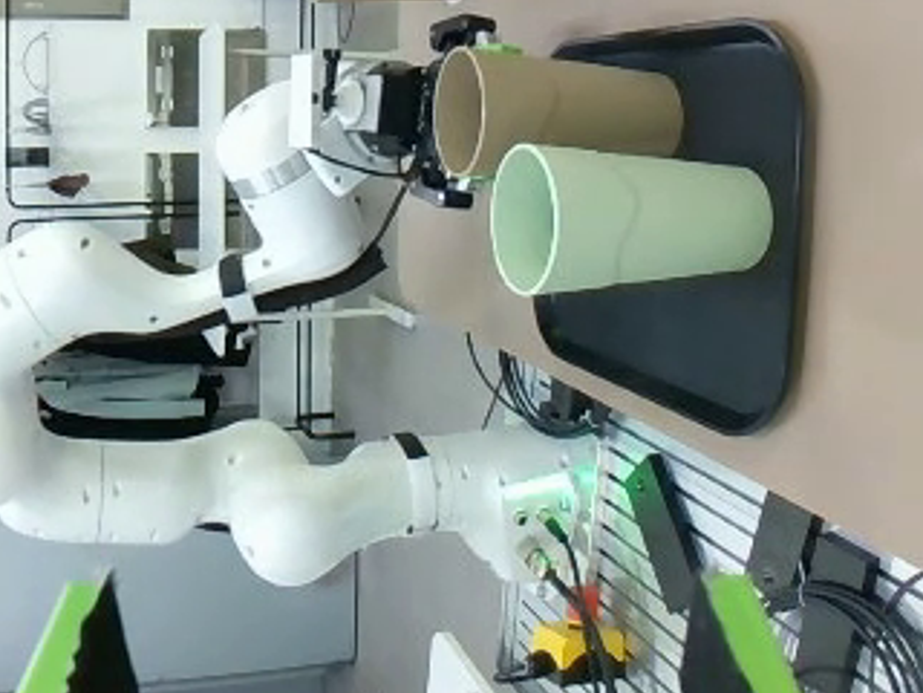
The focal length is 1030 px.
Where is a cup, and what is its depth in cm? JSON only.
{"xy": [584, 218], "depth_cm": 55.0}
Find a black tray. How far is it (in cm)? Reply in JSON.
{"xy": [693, 345], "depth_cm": 69.2}
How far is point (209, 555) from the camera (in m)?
4.31
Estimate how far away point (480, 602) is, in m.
3.31
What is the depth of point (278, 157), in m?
0.89
